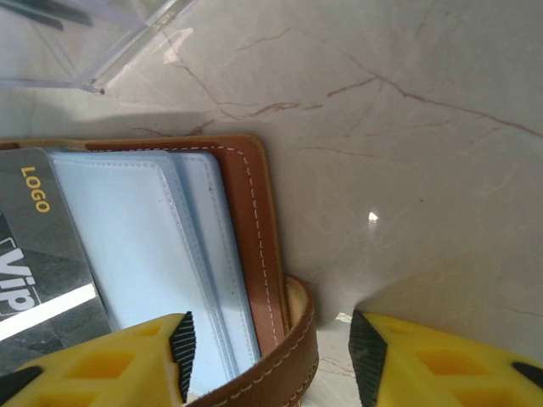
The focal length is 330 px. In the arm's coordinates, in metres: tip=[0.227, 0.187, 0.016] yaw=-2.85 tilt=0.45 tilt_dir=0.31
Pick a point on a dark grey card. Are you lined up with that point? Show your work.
Dark grey card: at (27, 180)
Where the gripper would land: (276, 323)
Offset right in the image ≈ -0.086 m
Offset up in the image ≈ 0.032 m
Image right, in the arm's axes = (cos(yaw), sin(yaw)) = (cos(-2.85), sin(-2.85)) = (-0.958, -0.287)
Image up, in the arm's axes = (-sin(yaw), cos(yaw)) = (0.287, -0.958)
Move = offset right * image right + offset up * image up = -0.086 * (-0.958, -0.287) + 0.032 * (0.287, -0.958) = (0.092, -0.006) m
Goal = tip + move = (0.227, 0.187) + (0.092, -0.006) = (0.319, 0.181) m
Length of the move = sqrt(0.092^2 + (-0.006)^2) = 0.092 m
Lined up (within 0.02 m)? 0.092 >= 0.02, so no
